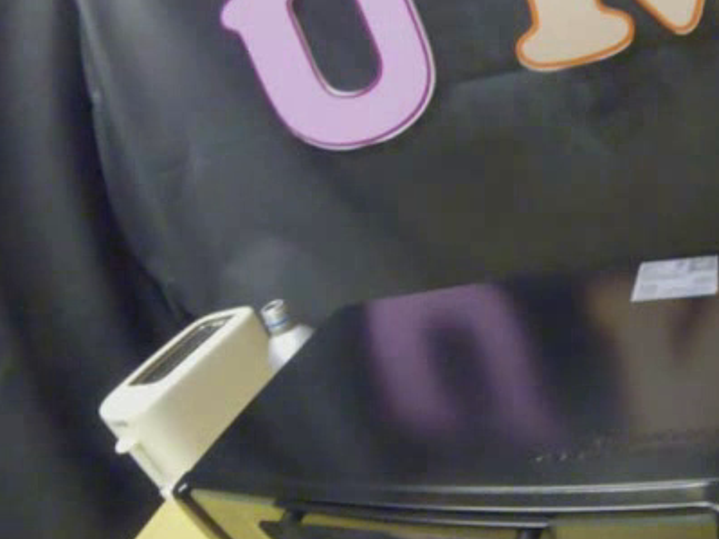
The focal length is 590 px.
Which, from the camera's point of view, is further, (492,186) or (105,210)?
(105,210)

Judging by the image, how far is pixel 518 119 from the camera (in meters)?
0.619

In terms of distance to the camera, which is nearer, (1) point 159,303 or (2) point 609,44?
(2) point 609,44

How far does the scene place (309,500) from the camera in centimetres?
25.0

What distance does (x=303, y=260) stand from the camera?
872 mm

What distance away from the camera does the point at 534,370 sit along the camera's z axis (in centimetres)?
27.3

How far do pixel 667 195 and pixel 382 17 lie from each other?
40.2cm

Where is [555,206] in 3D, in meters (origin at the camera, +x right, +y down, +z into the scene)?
(0.220, -0.085, 0.646)

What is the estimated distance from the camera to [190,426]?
1.937 feet

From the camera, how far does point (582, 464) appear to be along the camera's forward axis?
197 mm

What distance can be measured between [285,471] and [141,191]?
770 mm

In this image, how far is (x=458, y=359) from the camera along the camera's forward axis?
31.5 cm

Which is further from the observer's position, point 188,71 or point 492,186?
point 188,71

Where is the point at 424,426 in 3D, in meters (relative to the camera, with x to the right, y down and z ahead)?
(0.028, 0.083, 0.267)

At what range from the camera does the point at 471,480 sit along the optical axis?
0.715 ft

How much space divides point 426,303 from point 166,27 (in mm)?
681

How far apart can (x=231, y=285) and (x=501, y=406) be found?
0.744 m

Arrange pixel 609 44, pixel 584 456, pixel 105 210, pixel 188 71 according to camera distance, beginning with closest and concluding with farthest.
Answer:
pixel 584 456, pixel 609 44, pixel 188 71, pixel 105 210

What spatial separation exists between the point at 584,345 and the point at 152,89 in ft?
2.639

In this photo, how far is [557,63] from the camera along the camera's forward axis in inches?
22.23

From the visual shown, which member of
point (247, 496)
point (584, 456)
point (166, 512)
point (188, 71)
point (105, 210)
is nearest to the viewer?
point (584, 456)

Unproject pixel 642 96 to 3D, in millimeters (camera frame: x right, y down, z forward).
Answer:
(272, -213, 534)

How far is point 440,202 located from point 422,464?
1.709 ft
